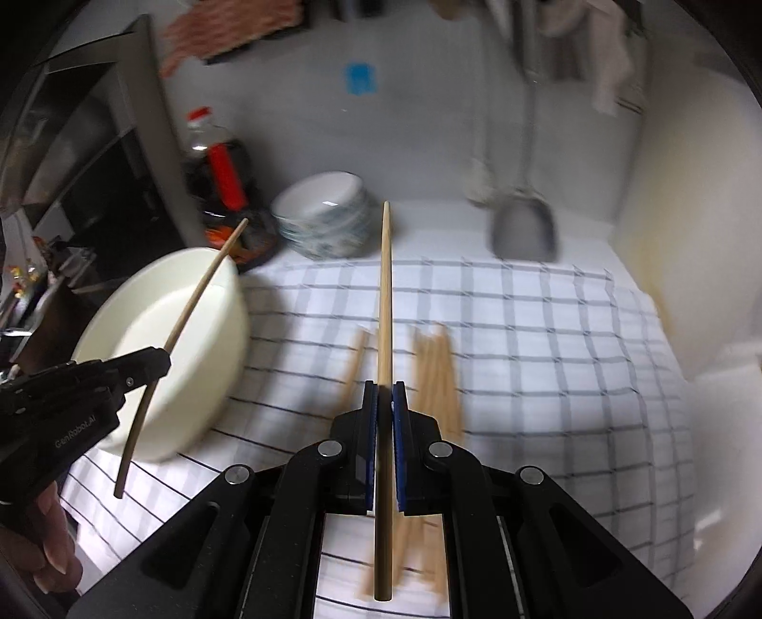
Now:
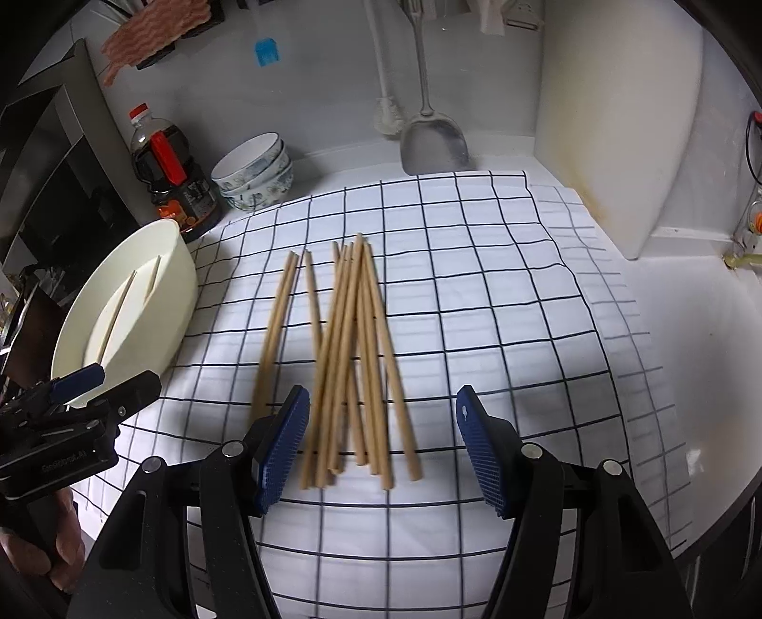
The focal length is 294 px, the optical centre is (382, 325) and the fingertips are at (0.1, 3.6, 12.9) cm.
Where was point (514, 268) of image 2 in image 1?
[590, 390]
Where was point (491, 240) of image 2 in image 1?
[571, 352]
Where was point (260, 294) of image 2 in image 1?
[319, 372]
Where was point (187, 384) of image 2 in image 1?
[225, 456]
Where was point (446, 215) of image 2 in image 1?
[530, 315]
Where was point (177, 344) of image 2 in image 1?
[219, 404]
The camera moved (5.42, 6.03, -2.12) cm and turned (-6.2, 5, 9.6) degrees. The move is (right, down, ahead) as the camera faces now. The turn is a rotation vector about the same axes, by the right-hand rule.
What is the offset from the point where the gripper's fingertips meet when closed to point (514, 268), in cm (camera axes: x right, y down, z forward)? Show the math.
Match in image 1: (590, 390)
Lens distortion: too large to triangulate
Depth ≈ 26.4 cm
Right of the camera ≈ 12.9 cm
Down from the camera ≈ -5.5 cm
Offset = (right, down, depth) - fingertips = (12.9, -5.5, 26.4) - (0.1, 3.6, 12.9) = (12.8, -9.1, 13.5) cm
Between the fingers? no
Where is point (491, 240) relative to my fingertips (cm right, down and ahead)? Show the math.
Match in image 1: (571, 352)
Lens distortion: too large to triangulate
Depth ≈ 29.2 cm
Right of the camera ≈ 11.7 cm
Down from the camera ≈ -9.2 cm
Offset = (right, down, depth) - fingertips = (11.7, -9.2, 29.2) - (0.1, 3.6, 12.9) = (11.6, -12.8, 16.3) cm
Between the fingers? no
